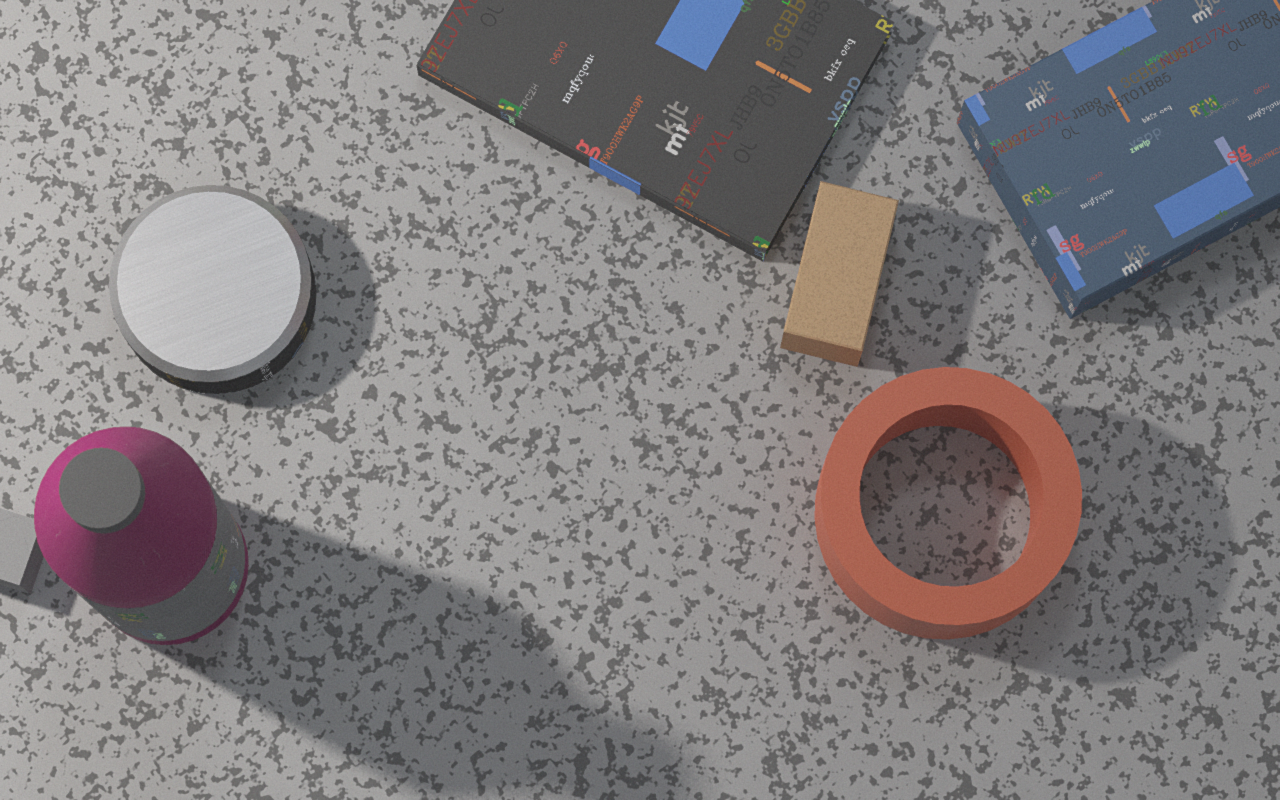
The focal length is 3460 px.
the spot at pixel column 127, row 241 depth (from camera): 1.45 metres
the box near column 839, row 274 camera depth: 1.45 metres
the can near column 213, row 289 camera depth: 1.45 metres
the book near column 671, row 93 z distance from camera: 1.49 metres
